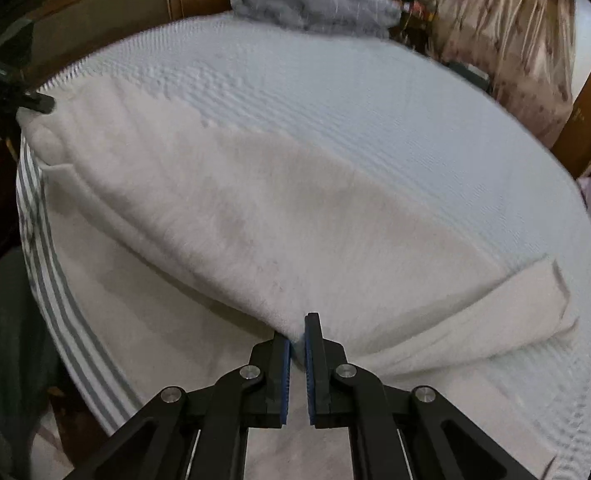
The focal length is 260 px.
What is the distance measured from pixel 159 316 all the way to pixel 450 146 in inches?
18.64

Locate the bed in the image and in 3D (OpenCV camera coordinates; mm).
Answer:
(341, 97), at (76, -239, 375)

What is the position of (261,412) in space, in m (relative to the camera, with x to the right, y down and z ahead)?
(-0.010, 0.049, 0.061)

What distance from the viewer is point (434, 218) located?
9.75 inches

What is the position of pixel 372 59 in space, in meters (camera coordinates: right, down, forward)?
(0.225, -0.541, 0.595)

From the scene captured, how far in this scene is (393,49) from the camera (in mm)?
812

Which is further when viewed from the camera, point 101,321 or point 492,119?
point 492,119

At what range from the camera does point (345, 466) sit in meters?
0.119

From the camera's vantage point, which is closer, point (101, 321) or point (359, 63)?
point (101, 321)

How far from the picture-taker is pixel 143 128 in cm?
22.5

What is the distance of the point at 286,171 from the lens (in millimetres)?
243

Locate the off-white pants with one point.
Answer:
(257,231)

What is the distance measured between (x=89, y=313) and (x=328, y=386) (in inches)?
7.45

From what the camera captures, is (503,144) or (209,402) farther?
(503,144)

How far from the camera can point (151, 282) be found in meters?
0.167

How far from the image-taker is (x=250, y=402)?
0.213ft

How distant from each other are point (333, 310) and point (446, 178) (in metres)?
0.264

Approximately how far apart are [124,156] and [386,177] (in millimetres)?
271

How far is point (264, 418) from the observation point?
6.0 cm
